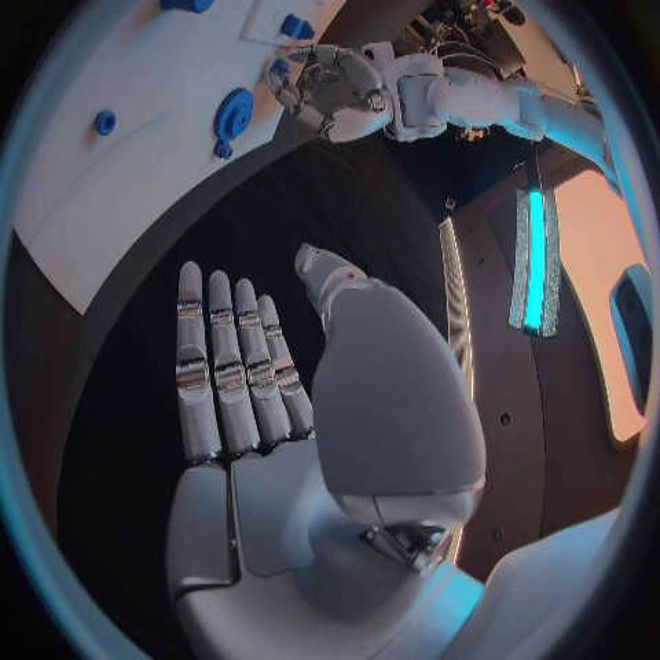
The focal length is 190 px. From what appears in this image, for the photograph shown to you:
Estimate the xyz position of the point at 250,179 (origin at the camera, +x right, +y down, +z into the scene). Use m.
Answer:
(-0.174, -0.278, 0.359)

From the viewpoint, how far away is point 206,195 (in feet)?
0.829

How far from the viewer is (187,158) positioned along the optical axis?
146mm

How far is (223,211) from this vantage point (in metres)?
0.307

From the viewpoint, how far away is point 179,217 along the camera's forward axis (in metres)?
0.212

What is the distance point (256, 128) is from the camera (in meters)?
0.227

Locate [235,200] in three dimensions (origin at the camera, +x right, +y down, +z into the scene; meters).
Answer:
(-0.190, -0.217, 0.330)

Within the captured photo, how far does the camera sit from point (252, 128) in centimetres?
21.7

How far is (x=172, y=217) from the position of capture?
19.7cm

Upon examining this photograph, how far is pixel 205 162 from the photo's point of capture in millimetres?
180

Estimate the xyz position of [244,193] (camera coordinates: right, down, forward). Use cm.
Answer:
(-18.1, -24.0, 34.6)

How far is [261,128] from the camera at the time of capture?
24.1 cm
